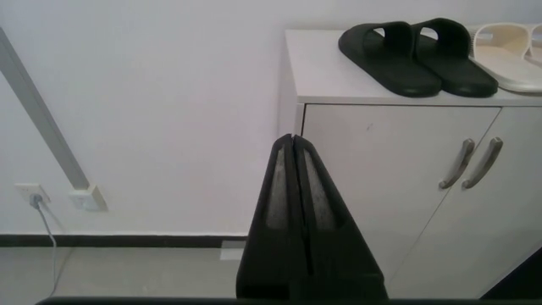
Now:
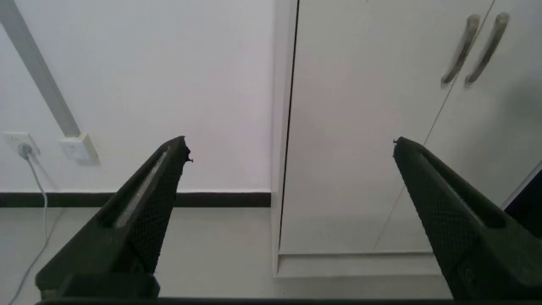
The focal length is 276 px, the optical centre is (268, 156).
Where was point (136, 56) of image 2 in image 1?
[144, 122]
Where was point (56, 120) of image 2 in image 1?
[65, 176]
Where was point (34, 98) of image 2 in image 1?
[44, 157]
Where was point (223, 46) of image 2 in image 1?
[229, 114]
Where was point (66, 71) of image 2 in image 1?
[76, 134]
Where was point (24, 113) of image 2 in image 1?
[35, 169]
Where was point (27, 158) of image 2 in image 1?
[37, 206]
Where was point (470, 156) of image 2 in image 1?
[465, 238]
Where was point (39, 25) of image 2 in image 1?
[51, 96]
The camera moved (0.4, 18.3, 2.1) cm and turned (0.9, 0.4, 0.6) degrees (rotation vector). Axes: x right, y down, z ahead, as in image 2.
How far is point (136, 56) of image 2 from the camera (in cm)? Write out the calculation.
In image 1: (144, 122)
Lens distortion: small
Without the rotation = (144, 122) rotated by (-0.9, -0.4, -0.6) degrees = (142, 128)
Shift in y = 128 − 56 = 72 px
Pixels from centre = 128 − 156 = -28 px
Depth = (focal length × move down − pixels from centre × move ahead) ÷ shift = (276 × 18.3 − (-28) × 2.1) ÷ 72 = (5050.8 − (-58.8)) ÷ 72 = 5109.6 ÷ 72 = 71.0 cm
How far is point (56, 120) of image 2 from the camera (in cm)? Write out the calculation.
In image 1: (65, 176)
Lens distortion: small
Without the rotation = (65, 176) rotated by (-0.9, -0.4, -0.6) degrees = (62, 183)
Shift in y = 183 − 120 = 63 px
Pixels from centre = 183 − 156 = 27 px
Depth = (focal length × move down − pixels from centre × move ahead) ÷ shift = (276 × 18.3 − 27 × 2.1) ÷ 63 = (5050.8 − 56.7) ÷ 63 = 4994.1 ÷ 63 = 79.3 cm
